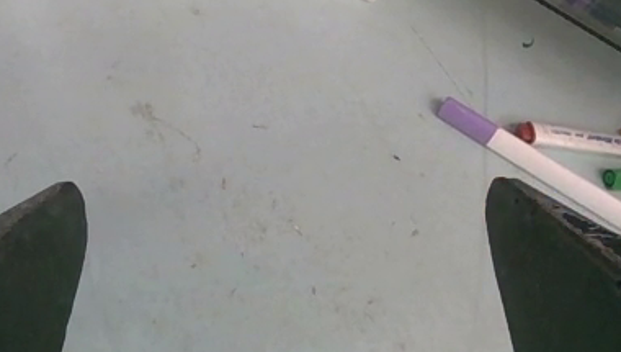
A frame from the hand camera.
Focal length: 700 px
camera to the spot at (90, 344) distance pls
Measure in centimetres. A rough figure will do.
27 cm
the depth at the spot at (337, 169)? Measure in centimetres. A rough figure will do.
34 cm
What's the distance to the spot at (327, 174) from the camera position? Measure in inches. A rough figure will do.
13 in
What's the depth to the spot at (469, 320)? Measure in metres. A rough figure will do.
0.32 m
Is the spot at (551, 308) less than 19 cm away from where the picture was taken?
yes
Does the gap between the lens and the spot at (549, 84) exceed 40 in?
no
